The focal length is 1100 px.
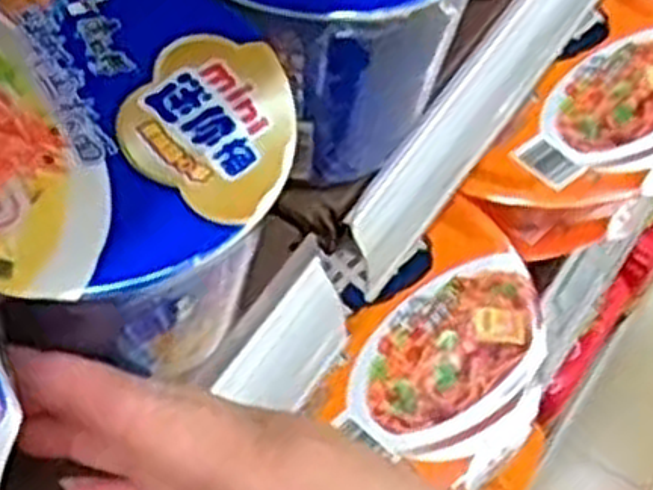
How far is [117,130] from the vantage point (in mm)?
274

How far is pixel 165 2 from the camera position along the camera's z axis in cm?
30.1

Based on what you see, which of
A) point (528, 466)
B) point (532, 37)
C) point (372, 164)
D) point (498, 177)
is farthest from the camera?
point (528, 466)

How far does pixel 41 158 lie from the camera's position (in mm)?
267

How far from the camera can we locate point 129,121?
275 mm

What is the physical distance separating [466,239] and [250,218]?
0.277m

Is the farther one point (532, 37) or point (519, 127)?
point (519, 127)

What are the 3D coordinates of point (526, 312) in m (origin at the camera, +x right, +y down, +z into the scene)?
(0.090, 0.030, 0.511)

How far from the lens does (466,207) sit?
0.538 m

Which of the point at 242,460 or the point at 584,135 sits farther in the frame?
the point at 584,135

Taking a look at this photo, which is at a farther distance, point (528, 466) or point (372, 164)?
point (528, 466)

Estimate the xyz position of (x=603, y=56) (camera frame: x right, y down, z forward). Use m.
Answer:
(0.147, -0.100, 0.603)

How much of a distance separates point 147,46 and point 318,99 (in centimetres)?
6.8

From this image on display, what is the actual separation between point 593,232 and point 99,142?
396mm

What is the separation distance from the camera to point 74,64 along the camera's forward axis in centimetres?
28.4

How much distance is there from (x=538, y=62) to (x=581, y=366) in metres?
0.819

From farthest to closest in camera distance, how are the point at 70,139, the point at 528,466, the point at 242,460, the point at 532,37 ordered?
the point at 528,466 > the point at 532,37 > the point at 70,139 > the point at 242,460

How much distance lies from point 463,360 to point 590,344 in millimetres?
810

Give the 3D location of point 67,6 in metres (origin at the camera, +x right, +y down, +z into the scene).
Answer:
(-0.070, -0.065, 0.294)

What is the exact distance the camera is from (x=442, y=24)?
0.347 meters

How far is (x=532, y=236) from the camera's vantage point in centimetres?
61.3

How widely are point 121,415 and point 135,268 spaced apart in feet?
0.112

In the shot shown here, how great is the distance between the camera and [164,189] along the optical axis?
26.5 cm
